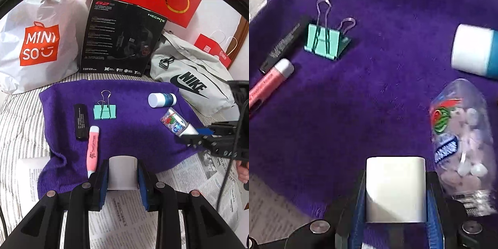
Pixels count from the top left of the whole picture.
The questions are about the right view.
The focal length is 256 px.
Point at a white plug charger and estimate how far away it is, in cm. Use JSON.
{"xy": [396, 189], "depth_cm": 10.3}
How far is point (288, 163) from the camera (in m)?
0.188
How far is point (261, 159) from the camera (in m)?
0.193
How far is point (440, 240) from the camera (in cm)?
7.7
